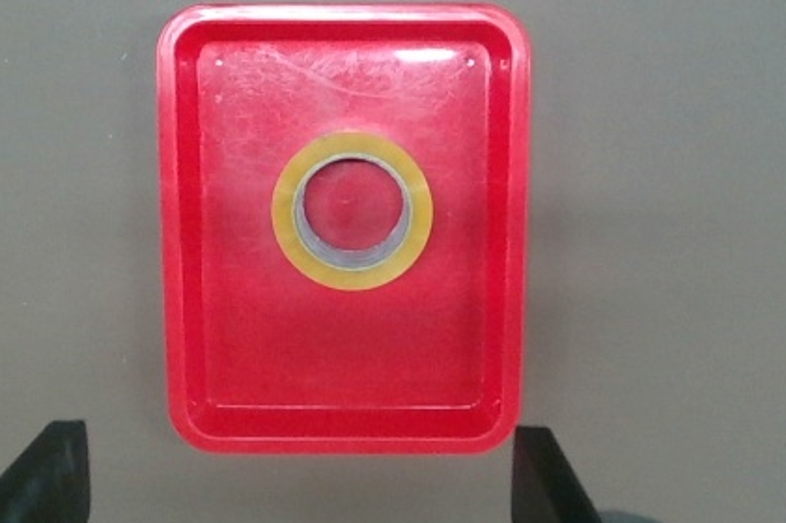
width across the red tray near (344, 294) = 0.263 m
depth of the red tray near (344, 294) = 0.561 m
